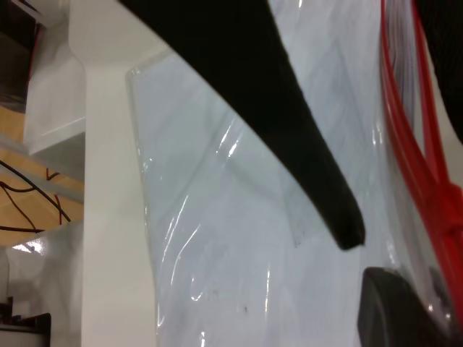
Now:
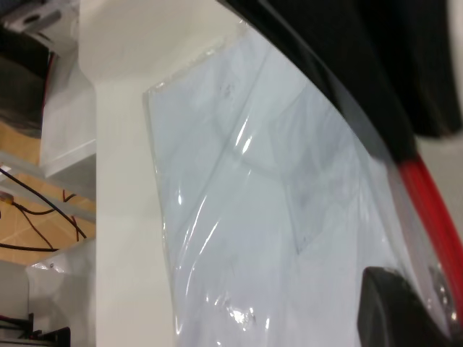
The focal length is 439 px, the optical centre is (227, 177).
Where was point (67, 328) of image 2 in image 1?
[48, 314]
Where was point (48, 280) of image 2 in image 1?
[30, 263]
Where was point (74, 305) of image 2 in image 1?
[55, 291]
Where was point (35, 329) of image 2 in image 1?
[14, 313]
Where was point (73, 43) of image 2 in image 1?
[61, 16]
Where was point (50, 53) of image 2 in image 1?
[36, 24]
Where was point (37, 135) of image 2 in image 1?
[21, 110]
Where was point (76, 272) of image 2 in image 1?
[58, 257]
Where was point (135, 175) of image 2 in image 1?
[127, 169]
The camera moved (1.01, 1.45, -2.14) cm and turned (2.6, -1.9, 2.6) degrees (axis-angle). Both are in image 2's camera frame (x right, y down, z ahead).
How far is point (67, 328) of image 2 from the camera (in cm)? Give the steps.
Match in image 1: (48, 314)
Lens distortion: small
Corrected for the turn = (48, 314) rotated by (-2.6, 1.9, -2.6) degrees = (69, 342)
Disparity in y = 342 - 328 = 14 px
Pixels from centre = 342 - 177 = 165 px
Depth = (focal length * move down - pixels from centre * move ahead) / disparity = (439 * 1.45 - 165 * (-2.14)) / 14 = (636.55 - (-353.1)) / 14 = 989.65 / 14 = 70.7 cm
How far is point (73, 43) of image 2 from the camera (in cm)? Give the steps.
Match in image 1: (61, 16)
Lens distortion: small
Corrected for the turn = (61, 16) rotated by (-2.6, 1.9, -2.6) degrees = (73, 47)
Disparity in y = 47 - 43 = 4 px, too small to triangulate
Estimated depth ≈ 106.8 cm
